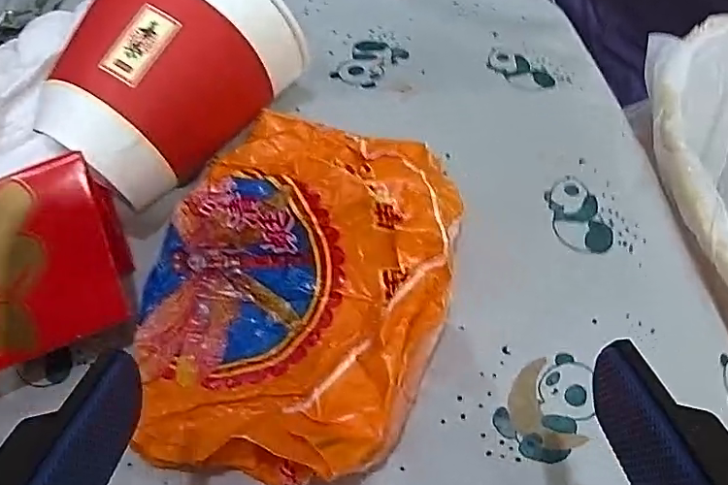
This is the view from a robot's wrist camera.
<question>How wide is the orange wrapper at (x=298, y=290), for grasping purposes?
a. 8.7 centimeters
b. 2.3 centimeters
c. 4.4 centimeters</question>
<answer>a</answer>
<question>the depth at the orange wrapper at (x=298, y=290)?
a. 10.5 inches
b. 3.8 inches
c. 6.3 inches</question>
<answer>c</answer>
